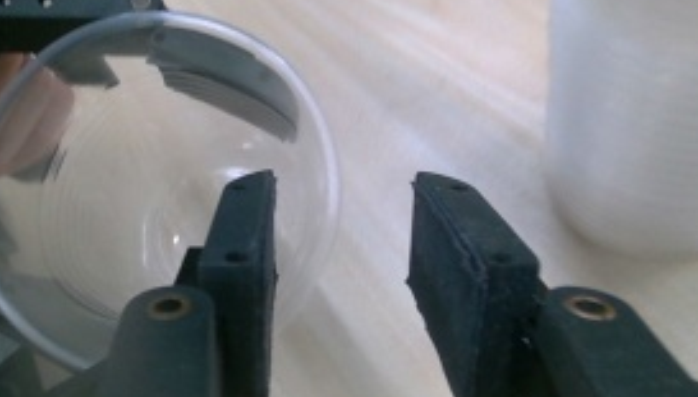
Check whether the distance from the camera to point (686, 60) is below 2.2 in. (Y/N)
N
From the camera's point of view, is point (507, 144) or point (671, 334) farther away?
point (507, 144)
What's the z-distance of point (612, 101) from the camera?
5.5 in
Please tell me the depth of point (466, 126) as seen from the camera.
9.1 in
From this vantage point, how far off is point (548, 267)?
7.7 in
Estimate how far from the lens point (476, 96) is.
9.3 in
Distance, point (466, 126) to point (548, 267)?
2.6 in
